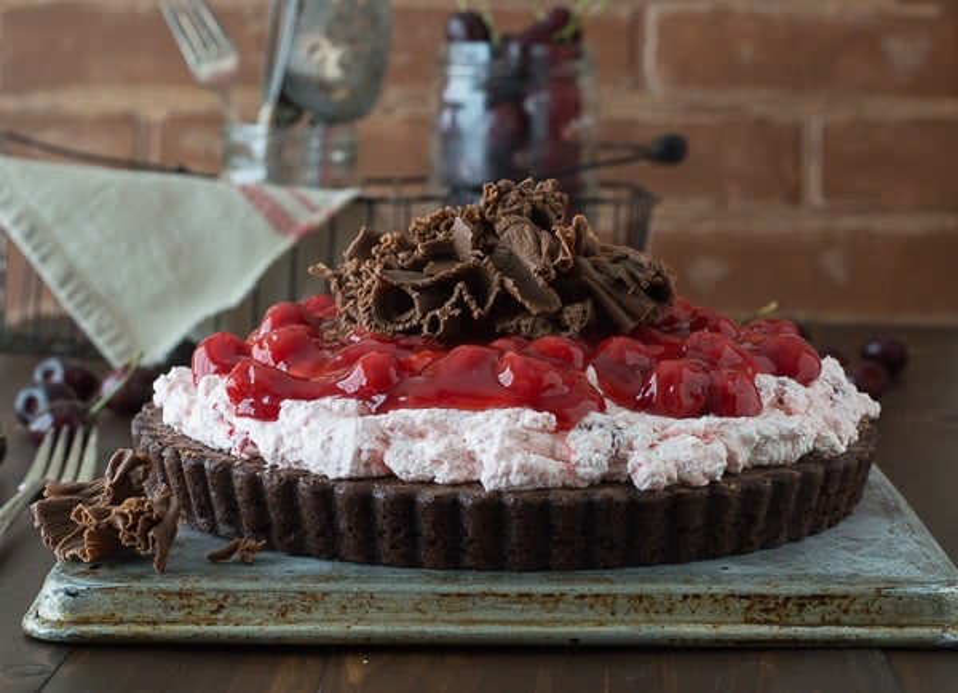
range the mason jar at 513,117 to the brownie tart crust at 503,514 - 17.8 inches
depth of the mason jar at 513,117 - 48.3 inches
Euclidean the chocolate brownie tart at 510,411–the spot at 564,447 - 0.9 inches
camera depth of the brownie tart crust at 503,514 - 31.8 inches
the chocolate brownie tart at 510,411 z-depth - 32.3 inches
